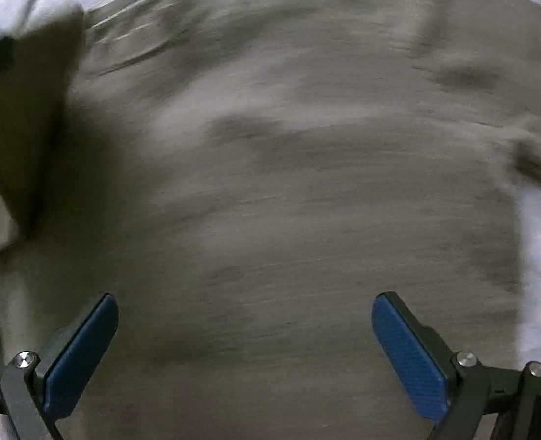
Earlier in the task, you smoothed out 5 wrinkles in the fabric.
What depth would a depth sensor at the camera report for pixel (x=344, y=16)? Tell me briefly.
Pixel (x=344, y=16) sits about 15.2 cm away.

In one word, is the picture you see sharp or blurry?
Blurry

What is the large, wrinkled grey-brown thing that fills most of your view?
It is a piece of soft fabric, possibly a garment.

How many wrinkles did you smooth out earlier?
5 wrinkles

Determine whether the spot located at (x=300, y=192) is positioned farther from the camera than pixel (x=429, y=345). Return a boolean.
True

Depth order question: does pixel (x=381, y=277) come after pixel (x=390, y=25) going away from the camera? Return a boolean.
False

Compute the depth of pixel (x=272, y=387) in camera coordinates. Tell me briefly.
It's roughly 12.4 cm from the lens.

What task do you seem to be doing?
I seem to be handling a piece of cloth, perhaps to fold or straighten it.

